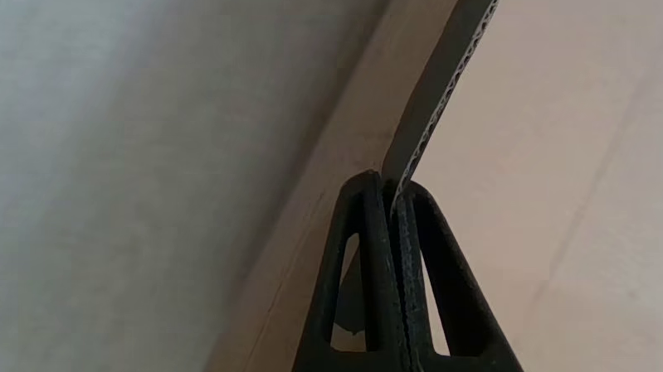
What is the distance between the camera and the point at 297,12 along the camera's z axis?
0.28 meters

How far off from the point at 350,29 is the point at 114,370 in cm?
21.8

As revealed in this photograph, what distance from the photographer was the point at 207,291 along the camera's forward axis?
28.5cm

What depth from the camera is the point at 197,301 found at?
28.5 centimetres

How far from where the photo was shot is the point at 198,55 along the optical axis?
274 millimetres

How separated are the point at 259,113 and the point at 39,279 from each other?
13.7 centimetres

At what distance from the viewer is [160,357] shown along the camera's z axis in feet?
0.93

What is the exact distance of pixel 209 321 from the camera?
286mm

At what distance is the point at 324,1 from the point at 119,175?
0.14 meters

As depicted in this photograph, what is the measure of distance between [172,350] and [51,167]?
111 mm

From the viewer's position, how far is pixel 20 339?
0.873ft

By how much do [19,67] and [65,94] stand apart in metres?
0.02

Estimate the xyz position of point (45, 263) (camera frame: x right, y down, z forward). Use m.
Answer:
(-0.141, 0.038, 0.266)

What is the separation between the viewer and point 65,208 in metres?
0.27

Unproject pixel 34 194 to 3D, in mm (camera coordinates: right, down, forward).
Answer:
(-143, 4, 260)

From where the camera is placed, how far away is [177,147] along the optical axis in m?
0.28

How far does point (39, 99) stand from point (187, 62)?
0.07 metres

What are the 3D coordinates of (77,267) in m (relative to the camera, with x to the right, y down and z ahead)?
(-0.128, 0.041, 0.271)
